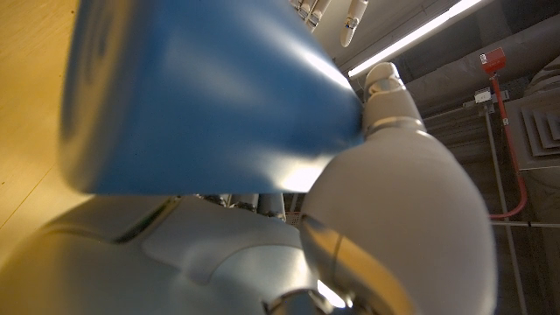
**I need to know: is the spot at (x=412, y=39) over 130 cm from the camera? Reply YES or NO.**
YES.

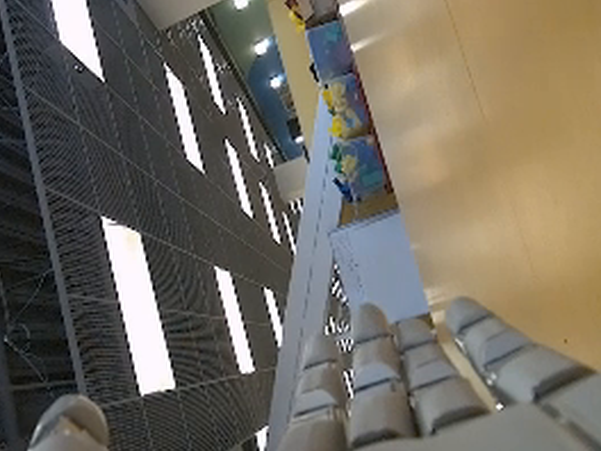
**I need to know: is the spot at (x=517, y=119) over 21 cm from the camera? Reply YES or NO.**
YES.

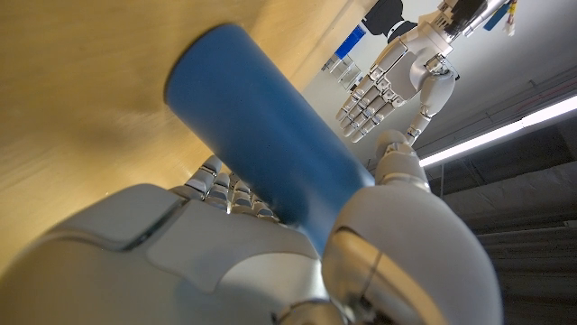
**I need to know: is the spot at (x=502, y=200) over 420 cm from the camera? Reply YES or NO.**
NO.

